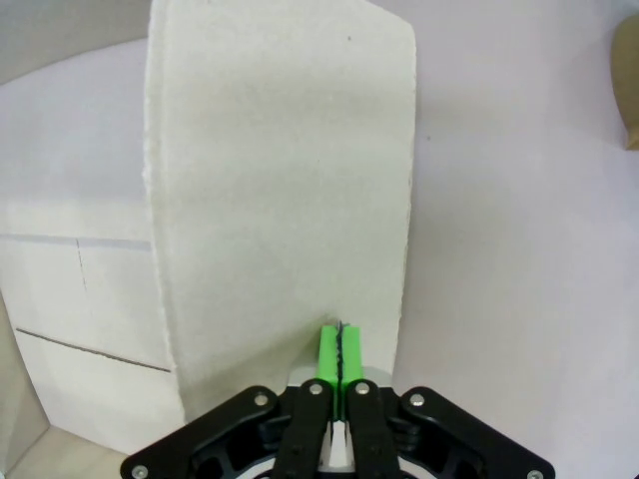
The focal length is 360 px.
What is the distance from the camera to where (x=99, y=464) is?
0.270m

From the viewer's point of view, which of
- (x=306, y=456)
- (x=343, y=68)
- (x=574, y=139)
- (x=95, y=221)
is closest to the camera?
(x=306, y=456)

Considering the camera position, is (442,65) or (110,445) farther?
(110,445)

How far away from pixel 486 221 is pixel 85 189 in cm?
25.0

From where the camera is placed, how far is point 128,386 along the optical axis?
0.827 feet

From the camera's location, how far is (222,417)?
0.090m

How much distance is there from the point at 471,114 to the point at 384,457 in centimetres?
16.6

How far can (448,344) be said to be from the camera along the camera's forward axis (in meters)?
0.206

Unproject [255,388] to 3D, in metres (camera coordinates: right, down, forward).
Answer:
(-0.016, 0.041, 0.101)

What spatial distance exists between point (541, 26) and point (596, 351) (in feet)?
0.714

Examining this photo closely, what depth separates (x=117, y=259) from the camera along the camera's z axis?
0.220 m

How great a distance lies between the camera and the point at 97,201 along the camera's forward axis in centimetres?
21.0

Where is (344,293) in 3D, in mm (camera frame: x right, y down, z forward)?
(15, 18, 152)

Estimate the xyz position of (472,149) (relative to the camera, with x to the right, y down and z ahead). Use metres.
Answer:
(0.086, -0.053, 0.173)

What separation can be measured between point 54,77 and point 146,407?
0.263m

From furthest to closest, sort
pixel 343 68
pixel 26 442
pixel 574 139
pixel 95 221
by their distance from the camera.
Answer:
pixel 26 442
pixel 95 221
pixel 574 139
pixel 343 68

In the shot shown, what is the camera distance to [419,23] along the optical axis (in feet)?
0.517

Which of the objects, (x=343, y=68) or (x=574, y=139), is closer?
(x=343, y=68)

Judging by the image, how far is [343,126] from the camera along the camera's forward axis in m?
0.134

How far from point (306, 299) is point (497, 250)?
4.66 inches

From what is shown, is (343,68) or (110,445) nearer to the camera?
(343,68)

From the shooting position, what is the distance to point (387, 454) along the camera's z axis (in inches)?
2.98

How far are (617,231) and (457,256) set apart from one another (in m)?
0.116
